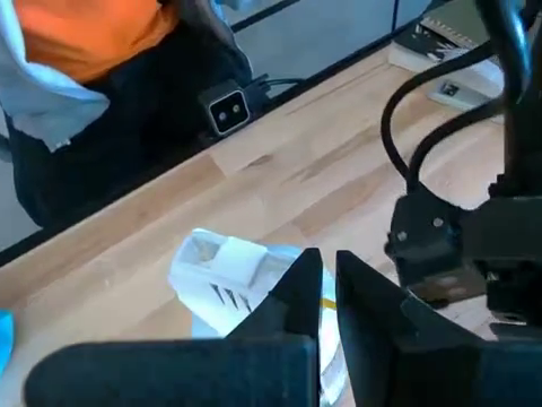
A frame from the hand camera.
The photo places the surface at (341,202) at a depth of 36.3 cm.
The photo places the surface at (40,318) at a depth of 35.9 cm.
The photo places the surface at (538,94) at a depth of 16.1 cm.
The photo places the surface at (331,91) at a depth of 45.1 cm.
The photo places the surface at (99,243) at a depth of 39.1 cm.
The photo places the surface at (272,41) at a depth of 191.1 cm.
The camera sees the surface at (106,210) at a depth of 41.3 cm.
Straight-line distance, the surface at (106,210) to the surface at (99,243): 4.0 cm.
